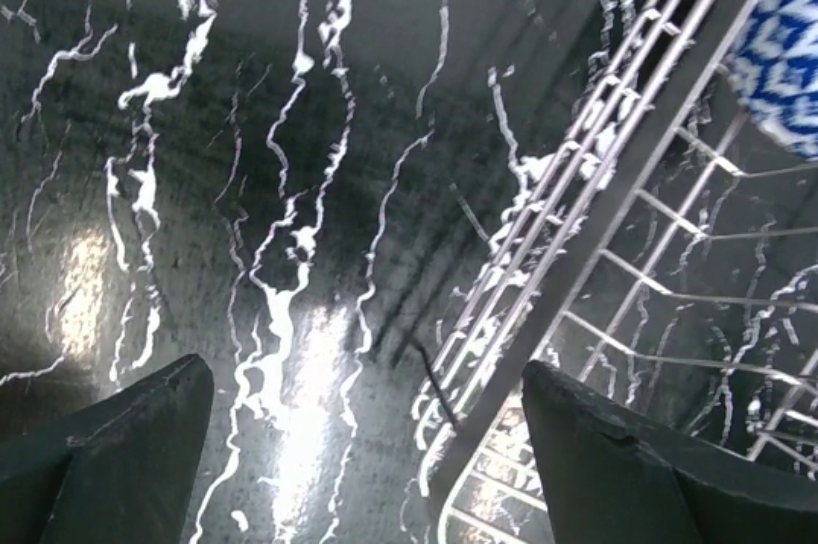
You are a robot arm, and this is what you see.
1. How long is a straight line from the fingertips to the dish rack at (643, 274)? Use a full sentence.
The gap between the jaw tips and the dish rack at (643, 274) is about 19.3 centimeters.
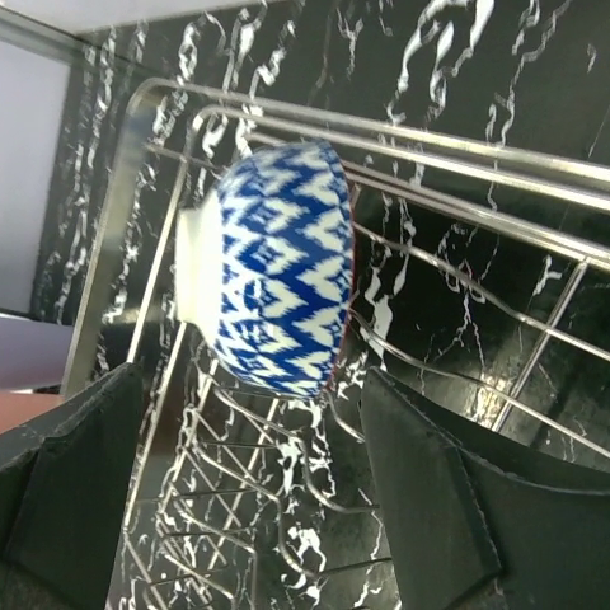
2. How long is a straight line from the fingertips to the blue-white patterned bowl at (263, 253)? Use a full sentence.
The gap between the jaw tips and the blue-white patterned bowl at (263, 253) is about 4.8 centimeters.
